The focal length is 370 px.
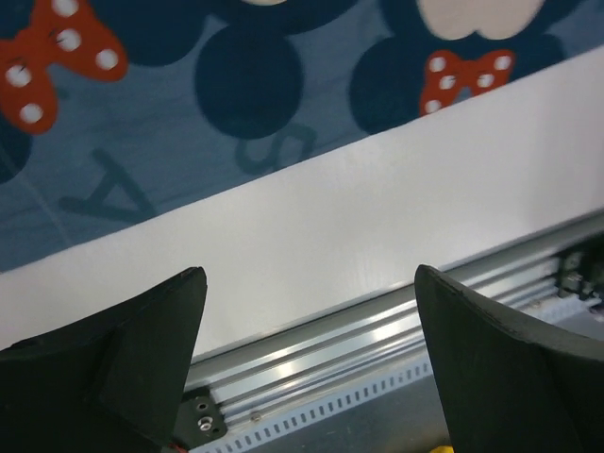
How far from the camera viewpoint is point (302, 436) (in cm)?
42.8

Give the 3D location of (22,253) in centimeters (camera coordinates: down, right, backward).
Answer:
(1.8, -19.2, -24.6)

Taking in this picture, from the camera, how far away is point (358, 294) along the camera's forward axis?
0.358m

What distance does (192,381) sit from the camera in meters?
0.344

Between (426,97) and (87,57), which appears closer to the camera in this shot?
(87,57)

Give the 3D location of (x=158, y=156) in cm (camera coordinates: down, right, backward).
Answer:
(-4.7, -9.9, -24.4)

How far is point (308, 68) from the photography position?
0.246 metres

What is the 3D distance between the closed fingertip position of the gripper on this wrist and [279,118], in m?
0.144

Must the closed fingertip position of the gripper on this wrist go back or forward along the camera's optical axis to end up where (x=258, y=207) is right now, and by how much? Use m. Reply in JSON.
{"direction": "forward", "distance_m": 0.134}

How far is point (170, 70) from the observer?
223mm

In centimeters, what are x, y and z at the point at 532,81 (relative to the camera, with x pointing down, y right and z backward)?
(-12.1, 18.8, -30.4)

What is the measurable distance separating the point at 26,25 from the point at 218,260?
0.185m

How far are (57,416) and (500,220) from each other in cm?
39.0

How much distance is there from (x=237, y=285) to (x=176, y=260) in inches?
2.19

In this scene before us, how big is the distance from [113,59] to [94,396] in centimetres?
20.3

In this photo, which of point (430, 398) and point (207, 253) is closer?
point (207, 253)

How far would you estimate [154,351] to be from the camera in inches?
3.98

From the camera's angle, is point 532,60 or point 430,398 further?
point 430,398

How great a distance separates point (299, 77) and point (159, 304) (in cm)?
19.1

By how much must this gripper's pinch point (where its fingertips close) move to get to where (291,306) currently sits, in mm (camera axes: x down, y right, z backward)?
(54, -15, -190)

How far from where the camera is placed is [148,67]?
21.9cm

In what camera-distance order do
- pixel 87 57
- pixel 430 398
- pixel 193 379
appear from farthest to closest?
pixel 430 398 → pixel 193 379 → pixel 87 57

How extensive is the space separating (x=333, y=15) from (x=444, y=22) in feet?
0.276

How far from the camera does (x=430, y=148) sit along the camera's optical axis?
305 mm

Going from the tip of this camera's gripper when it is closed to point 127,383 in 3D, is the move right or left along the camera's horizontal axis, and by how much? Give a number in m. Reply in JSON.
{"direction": "left", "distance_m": 0.043}

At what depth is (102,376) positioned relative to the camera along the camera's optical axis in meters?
0.077

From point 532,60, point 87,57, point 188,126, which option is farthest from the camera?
point 532,60
